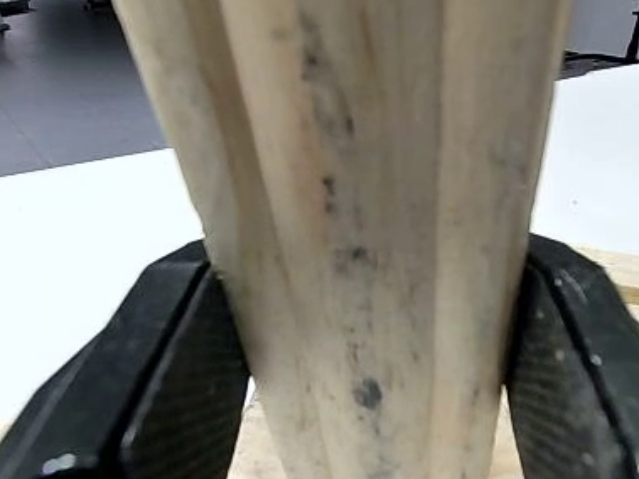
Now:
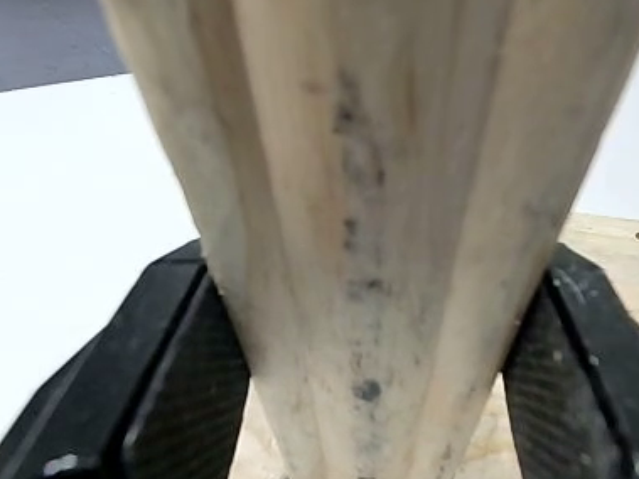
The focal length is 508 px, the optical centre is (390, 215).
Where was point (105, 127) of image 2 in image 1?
[165, 190]
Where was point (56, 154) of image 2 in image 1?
[124, 212]
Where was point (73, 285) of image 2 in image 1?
hidden
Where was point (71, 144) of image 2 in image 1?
[136, 204]
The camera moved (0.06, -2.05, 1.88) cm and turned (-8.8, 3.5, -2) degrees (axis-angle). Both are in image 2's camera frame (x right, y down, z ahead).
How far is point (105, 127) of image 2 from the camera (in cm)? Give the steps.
Same point in image 1: (165, 190)
Lens distortion: small
With the camera's turn undone = (165, 190) rotated by (8.8, -3.5, 2) degrees = (124, 100)
Shift in y = 100 - 127 = -27 px
Pixels from centre = 100 - 215 = -115 px
Depth = (focal length * move down - pixels from centre * move ahead) / shift = (508 * (-2.05) - (-115) * 1.88) / (-27) = (-1041.4 - (-216.2)) / (-27) = -825.2 / (-27) = 30.6 cm
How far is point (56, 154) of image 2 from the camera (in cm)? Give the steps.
Same point in image 1: (124, 212)
Lens distortion: small
With the camera's turn undone = (124, 212) rotated by (8.8, -3.5, 2) degrees = (80, 121)
Shift in y = 121 - 154 = -33 px
Pixels from centre = 121 - 215 = -94 px
Depth = (focal length * move down - pixels from centre * move ahead) / shift = (508 * (-2.05) - (-94) * 1.88) / (-33) = (-1041.4 - (-176.72)) / (-33) = -864.68 / (-33) = 26.2 cm
